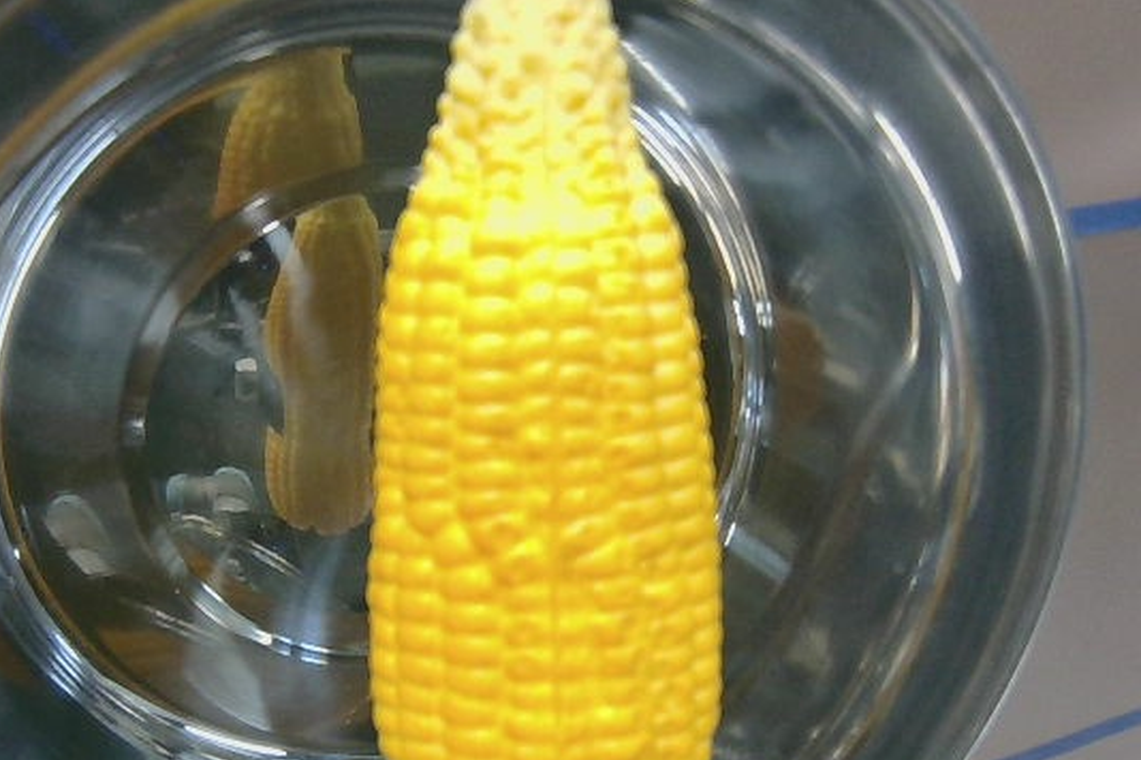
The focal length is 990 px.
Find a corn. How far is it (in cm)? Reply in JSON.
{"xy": [545, 515], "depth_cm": 11.4}
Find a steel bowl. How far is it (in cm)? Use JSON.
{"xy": [52, 605], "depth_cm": 23.8}
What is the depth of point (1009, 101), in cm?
16.5
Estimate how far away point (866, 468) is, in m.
0.228
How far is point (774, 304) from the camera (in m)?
0.235
